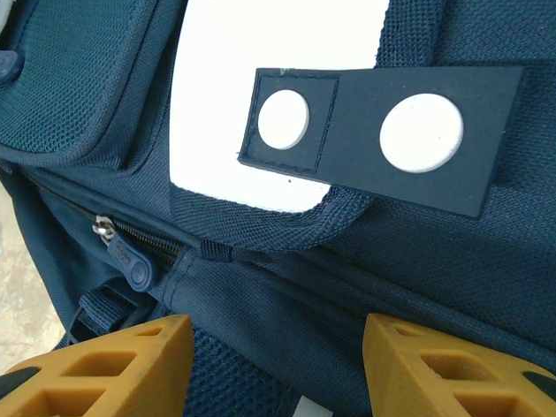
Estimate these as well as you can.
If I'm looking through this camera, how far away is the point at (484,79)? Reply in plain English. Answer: Its depth is about 2.3 inches.
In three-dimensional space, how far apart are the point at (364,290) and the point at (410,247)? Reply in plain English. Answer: 0.6 inches
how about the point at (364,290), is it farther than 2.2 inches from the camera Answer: Yes
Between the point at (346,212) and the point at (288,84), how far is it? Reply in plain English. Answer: 1.3 inches or so.
